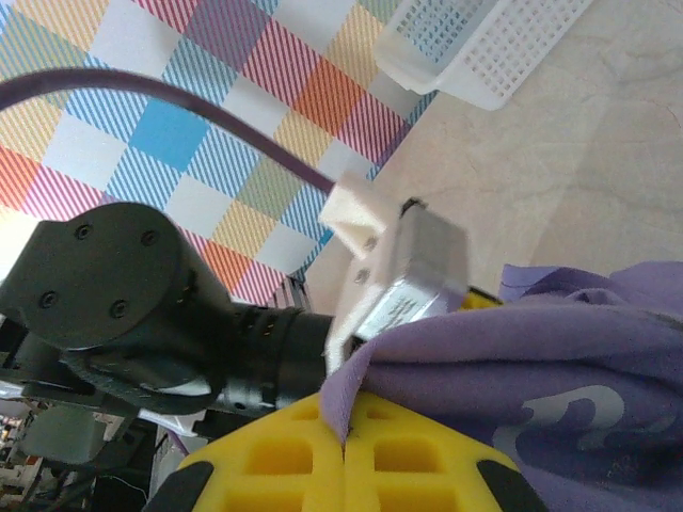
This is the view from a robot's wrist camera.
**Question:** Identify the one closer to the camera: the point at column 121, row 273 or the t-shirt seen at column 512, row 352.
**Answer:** The nearer one is the t-shirt seen at column 512, row 352.

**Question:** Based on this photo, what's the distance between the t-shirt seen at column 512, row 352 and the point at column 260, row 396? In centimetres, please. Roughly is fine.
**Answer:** Just about 13 cm.

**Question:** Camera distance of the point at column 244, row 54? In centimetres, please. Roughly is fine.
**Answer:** Looks like 59 cm.

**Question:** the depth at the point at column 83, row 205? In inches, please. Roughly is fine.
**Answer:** Roughly 25 in.

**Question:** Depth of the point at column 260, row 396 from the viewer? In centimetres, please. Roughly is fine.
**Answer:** 20 cm, roughly.

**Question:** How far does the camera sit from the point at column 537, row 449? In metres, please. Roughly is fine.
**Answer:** The depth is 0.10 m.

